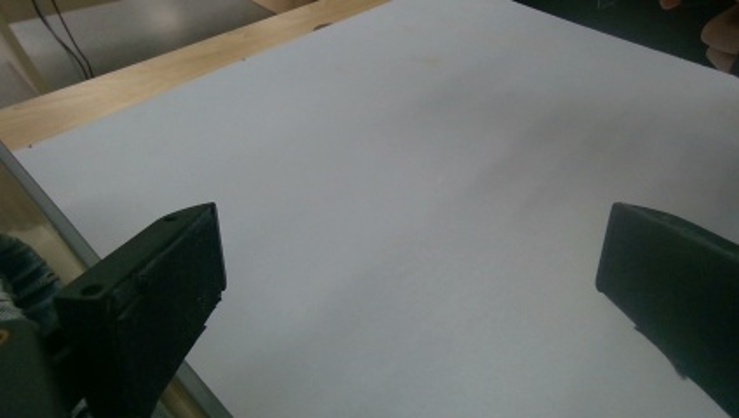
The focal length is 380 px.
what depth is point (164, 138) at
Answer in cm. 30.9 cm
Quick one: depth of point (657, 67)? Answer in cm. 44.7 cm
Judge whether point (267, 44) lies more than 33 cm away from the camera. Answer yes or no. Yes
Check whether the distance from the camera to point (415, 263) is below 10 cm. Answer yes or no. No
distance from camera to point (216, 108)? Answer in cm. 34.0 cm
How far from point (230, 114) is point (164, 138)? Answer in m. 0.059 m
